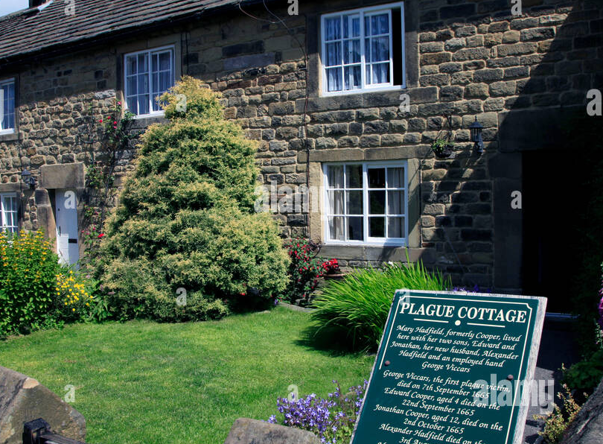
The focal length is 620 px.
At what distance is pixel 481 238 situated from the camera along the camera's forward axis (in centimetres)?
927

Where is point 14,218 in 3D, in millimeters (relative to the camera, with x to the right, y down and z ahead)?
(-7386, -81, 15861)

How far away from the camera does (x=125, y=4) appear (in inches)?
567

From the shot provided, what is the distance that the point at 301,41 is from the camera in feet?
35.5

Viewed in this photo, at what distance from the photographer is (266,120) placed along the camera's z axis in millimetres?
11224

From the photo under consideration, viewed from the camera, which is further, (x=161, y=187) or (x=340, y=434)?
(x=161, y=187)

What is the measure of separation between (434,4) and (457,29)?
564 mm

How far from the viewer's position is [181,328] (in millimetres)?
9071

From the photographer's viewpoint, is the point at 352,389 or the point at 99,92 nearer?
the point at 352,389

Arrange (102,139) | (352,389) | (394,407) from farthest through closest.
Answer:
(102,139)
(352,389)
(394,407)

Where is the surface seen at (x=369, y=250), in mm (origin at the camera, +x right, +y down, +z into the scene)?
(1113, 473, 10163)

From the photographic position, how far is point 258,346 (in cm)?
794

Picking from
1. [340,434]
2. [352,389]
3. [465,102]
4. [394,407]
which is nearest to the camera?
[394,407]

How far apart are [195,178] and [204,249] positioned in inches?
49.7

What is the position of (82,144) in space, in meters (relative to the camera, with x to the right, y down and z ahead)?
(-4.94, -1.75, 13.95)

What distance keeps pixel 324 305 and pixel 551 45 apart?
4.83 m

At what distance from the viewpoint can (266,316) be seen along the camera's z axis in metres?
9.73

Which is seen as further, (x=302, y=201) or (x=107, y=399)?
(x=302, y=201)

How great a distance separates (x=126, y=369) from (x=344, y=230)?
4.76m

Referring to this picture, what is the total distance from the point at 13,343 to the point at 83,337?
91 centimetres

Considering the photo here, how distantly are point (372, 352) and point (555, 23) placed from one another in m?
5.28

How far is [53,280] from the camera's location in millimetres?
9374

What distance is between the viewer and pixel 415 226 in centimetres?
978
